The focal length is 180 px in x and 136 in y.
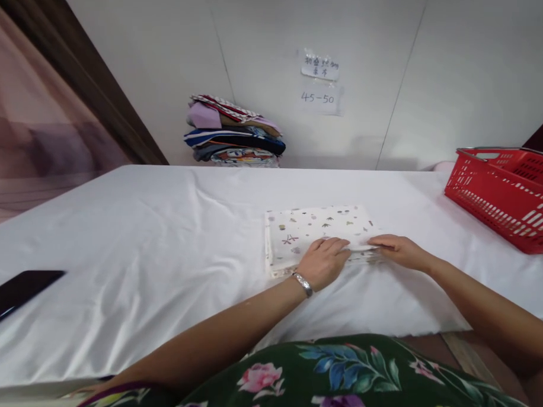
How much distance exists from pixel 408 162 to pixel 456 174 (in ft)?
3.79

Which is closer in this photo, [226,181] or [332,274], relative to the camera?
[332,274]

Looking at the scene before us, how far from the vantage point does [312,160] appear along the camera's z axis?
1379 mm

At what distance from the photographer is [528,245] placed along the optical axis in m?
0.30

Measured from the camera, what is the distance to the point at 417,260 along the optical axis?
28.0 cm

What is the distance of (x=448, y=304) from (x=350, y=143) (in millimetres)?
1322

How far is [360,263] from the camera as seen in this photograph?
400 millimetres

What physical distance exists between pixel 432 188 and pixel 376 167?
0.85 m

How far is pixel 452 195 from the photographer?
0.53m

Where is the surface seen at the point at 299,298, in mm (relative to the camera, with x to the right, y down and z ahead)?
(47, 208, 306)

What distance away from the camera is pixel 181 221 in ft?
2.08

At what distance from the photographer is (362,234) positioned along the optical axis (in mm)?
433

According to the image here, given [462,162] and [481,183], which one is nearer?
[481,183]

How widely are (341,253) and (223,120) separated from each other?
97.8 cm

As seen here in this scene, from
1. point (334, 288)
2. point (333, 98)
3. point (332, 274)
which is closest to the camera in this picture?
point (332, 274)

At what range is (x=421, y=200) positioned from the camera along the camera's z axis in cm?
56.0

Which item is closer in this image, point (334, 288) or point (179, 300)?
point (334, 288)

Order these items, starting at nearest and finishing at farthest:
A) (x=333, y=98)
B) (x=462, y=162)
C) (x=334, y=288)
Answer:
(x=334, y=288) < (x=462, y=162) < (x=333, y=98)

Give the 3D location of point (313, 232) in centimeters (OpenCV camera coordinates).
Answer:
(11.0, 10.3, 47.9)

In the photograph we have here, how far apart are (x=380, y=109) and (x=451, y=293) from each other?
140.1cm

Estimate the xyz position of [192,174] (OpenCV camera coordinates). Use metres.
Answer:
(-0.287, -0.153, 0.889)

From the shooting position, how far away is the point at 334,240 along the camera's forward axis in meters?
0.35

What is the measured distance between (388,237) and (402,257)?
63mm
